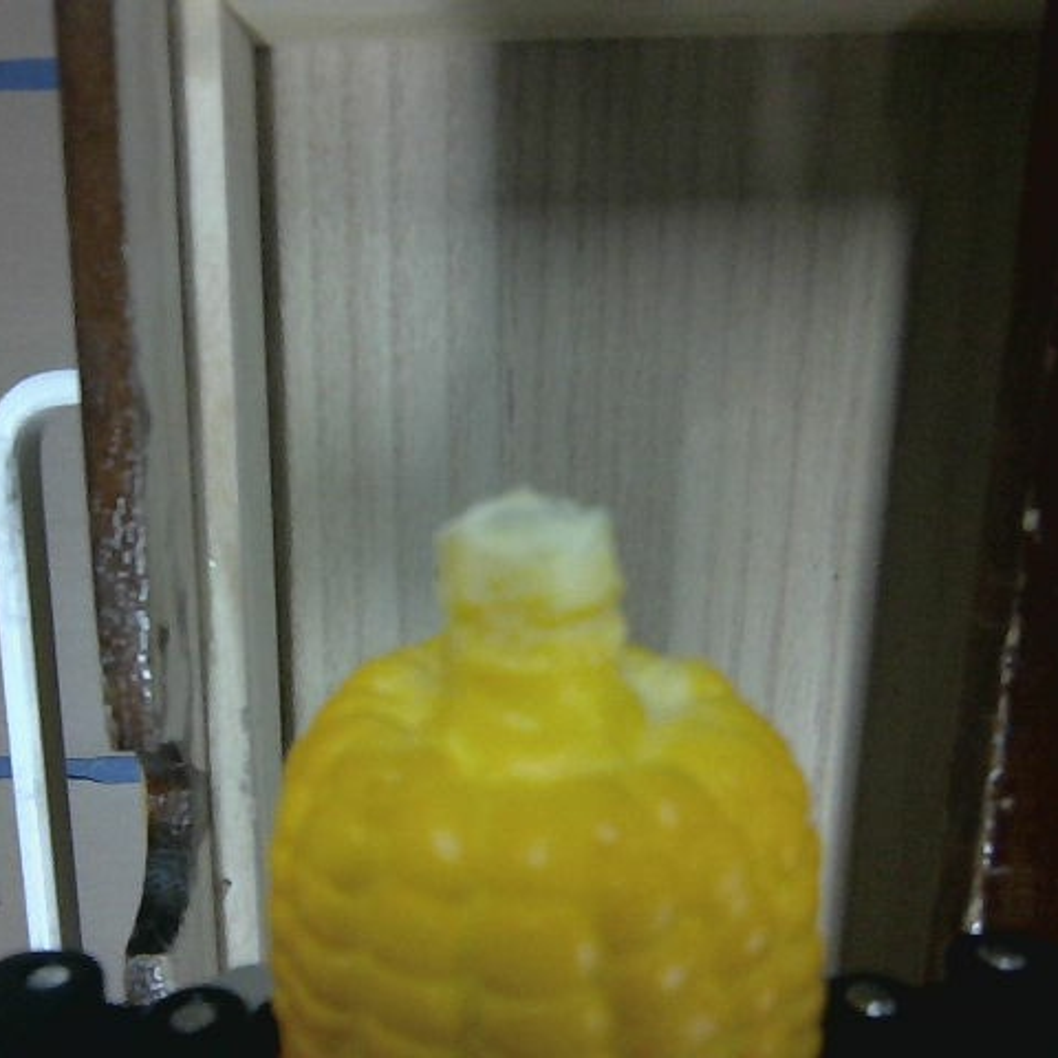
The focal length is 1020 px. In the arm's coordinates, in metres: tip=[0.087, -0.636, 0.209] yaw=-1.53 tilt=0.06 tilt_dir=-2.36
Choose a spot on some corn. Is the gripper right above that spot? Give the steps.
Corn: at (545, 838)
Where the gripper would land: (459, 714)
Offset right in the image ≈ -0.002 m
Offset up in the image ≈ 0.037 m (measured parallel to the ground, though from here the point appears below the landing spot)
Image right, in the arm's axes = (cos(yaw), sin(yaw)) = (cos(-1.53), sin(-1.53)) = (0.041, -0.999)
Image up, in the arm's axes = (-sin(yaw), cos(yaw)) = (0.999, 0.041)
Move = offset right × image right + offset up × image up = -0.002 × (0.041, -0.999) + 0.037 × (0.999, 0.041) = (0.037, 0.004) m
Goal = tip + move = (0.087, -0.636) + (0.037, 0.004) = (0.124, -0.632) m
Distance to move = √(0.037² + 0.004²) = 0.037 m
Lined up (within 0.02 m)? 0.037 ≥ 0.02, so no
